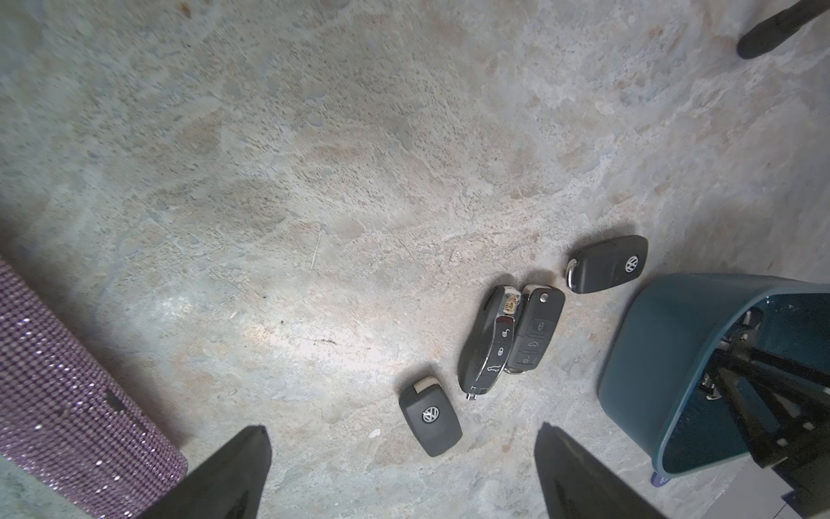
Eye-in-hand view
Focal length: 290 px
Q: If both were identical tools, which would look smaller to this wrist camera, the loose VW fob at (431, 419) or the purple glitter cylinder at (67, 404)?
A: the loose VW fob
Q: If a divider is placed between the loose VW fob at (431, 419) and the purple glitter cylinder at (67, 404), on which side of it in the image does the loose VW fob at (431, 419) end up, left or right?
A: right
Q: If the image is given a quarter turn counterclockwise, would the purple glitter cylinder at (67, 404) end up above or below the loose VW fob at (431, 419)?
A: below
